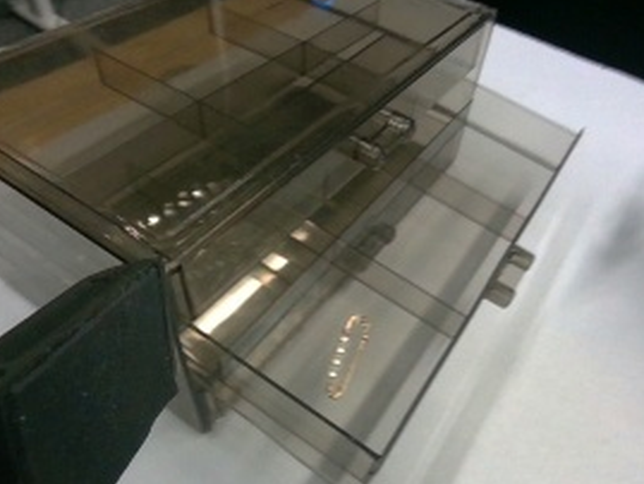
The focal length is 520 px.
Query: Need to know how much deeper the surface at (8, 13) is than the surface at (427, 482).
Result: approximately 155.2 centimetres
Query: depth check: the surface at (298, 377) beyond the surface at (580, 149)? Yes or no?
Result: no
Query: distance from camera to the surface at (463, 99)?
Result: approximately 29.2 centimetres
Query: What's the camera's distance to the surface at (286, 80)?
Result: approximately 27.0 centimetres
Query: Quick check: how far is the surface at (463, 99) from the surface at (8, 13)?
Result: approximately 192.2 centimetres
